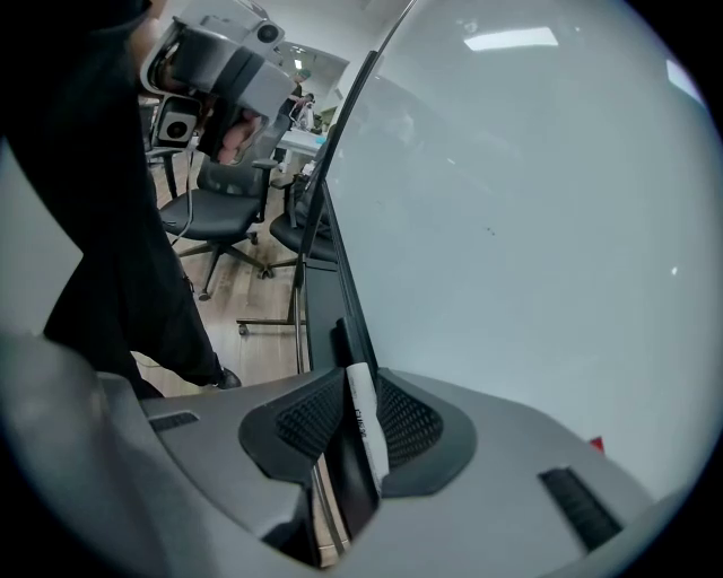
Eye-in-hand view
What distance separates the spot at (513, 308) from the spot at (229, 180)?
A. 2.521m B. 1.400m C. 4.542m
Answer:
B
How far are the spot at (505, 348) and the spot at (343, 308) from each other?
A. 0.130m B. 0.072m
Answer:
A
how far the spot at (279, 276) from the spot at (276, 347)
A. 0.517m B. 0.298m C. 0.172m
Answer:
A
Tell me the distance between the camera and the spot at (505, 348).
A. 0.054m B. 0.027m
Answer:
A
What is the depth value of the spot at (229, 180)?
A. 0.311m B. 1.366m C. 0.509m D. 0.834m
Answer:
D
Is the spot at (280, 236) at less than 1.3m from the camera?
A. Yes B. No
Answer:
A
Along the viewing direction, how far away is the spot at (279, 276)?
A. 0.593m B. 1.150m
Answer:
B
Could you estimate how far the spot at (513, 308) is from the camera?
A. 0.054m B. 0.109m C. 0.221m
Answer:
A
